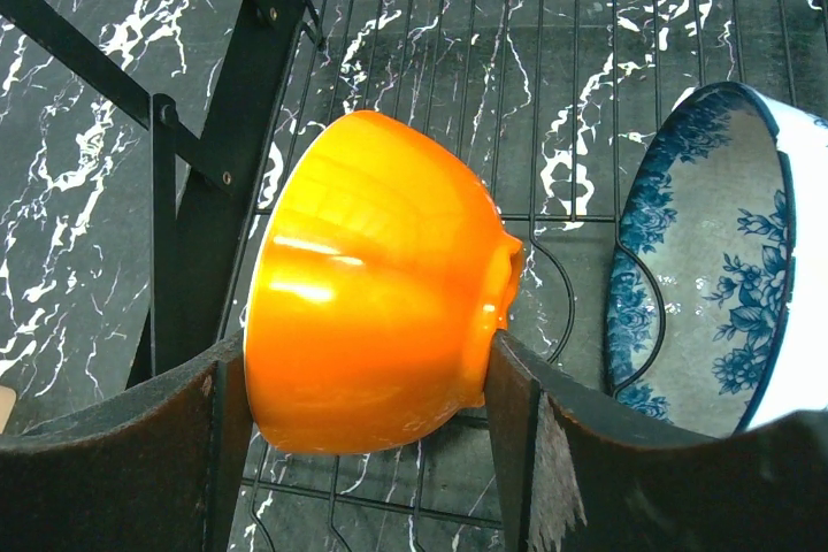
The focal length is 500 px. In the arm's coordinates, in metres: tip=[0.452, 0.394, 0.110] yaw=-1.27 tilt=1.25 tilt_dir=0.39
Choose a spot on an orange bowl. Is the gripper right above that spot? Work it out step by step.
Orange bowl: at (389, 263)
Where the gripper would land: (372, 340)
Offset right in the image ≈ 0.016 m
Offset up in the image ≈ 0.008 m
Image right, in the arm's axes = (cos(yaw), sin(yaw)) = (cos(-1.27), sin(-1.27)) = (0.296, -0.955)
Image up, in the arm's axes = (-sin(yaw), cos(yaw)) = (0.955, 0.296)
Move = offset right × image right + offset up × image up = 0.016 × (0.296, -0.955) + 0.008 × (0.955, 0.296) = (0.012, -0.013) m
Target = tip + move = (0.452, 0.394) + (0.012, -0.013) = (0.464, 0.381) m
Length of the move = √(0.012² + (-0.013)²) = 0.018 m
Lined up (within 0.02 m)? 0.018 < 0.02, so yes
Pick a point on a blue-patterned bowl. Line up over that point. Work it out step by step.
Blue-patterned bowl: at (758, 189)
Where the gripper would land: (372, 340)
Offset right in the image ≈ 0.127 m
Offset up in the image ≈ 0.052 m
Image right, in the arm's axes = (cos(yaw), sin(yaw)) = (cos(-1.27), sin(-1.27)) = (0.296, -0.955)
Image up, in the arm's axes = (-sin(yaw), cos(yaw)) = (0.955, 0.296)
Move = offset right × image right + offset up × image up = 0.127 × (0.296, -0.955) + 0.052 × (0.955, 0.296) = (0.087, -0.106) m
Target = tip + move = (0.452, 0.394) + (0.087, -0.106) = (0.539, 0.288) m
Length of the move = √(0.087² + (-0.106)²) = 0.137 m
Lined up already (within 0.02 m)? 0.137 ≥ 0.02, so no
